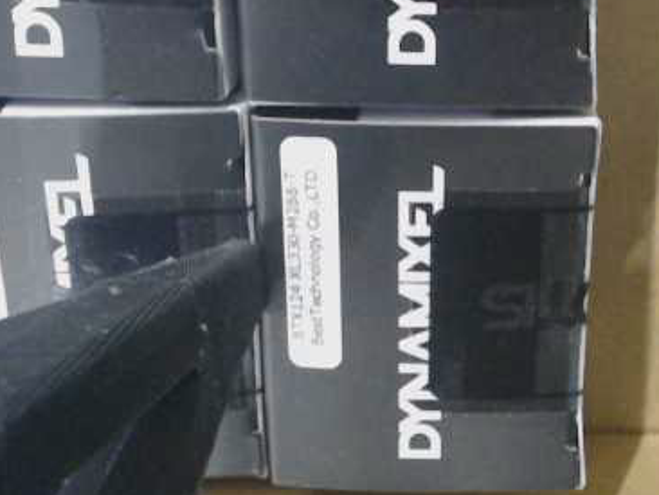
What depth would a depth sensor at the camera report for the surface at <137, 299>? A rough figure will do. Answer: About 12 cm.
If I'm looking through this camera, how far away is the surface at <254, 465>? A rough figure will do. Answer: About 18 cm.
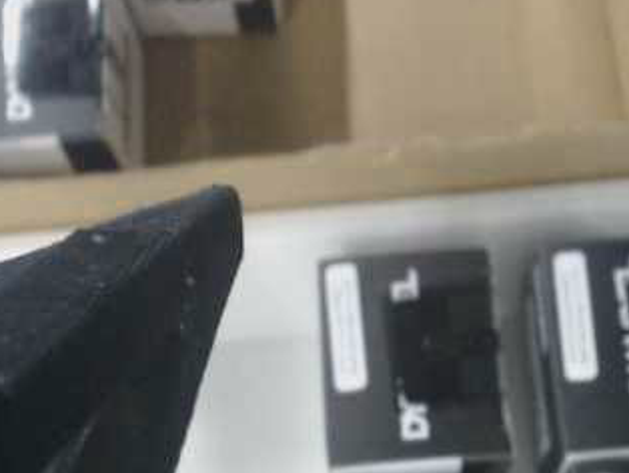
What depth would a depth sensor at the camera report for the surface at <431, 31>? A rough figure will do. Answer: About 44 cm.
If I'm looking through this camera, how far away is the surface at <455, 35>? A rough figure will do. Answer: About 44 cm.
